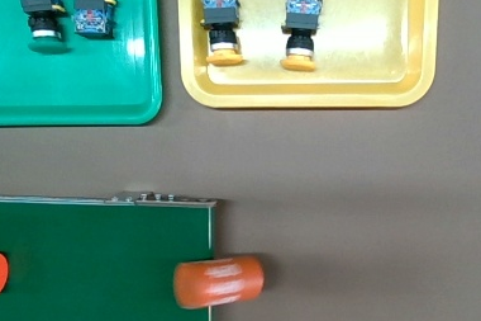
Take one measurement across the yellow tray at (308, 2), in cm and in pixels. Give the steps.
Physical size ≈ 26.5 cm
Edges: (179, 2), (437, 2)
Size in pixels = 437 - 179 = 258 px
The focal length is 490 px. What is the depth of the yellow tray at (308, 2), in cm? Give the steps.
Distance from the camera = focal length × physical size / size in pixels = 490 × 26.5 / 258 = 50.3 cm
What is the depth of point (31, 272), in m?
0.525
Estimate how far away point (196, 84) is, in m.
0.520
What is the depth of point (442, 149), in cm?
54.6
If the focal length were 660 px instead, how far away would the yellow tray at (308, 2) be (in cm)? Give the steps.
Distance from the camera = focal length × physical size / size in pixels = 660 × 26.5 / 258 = 67.8 cm
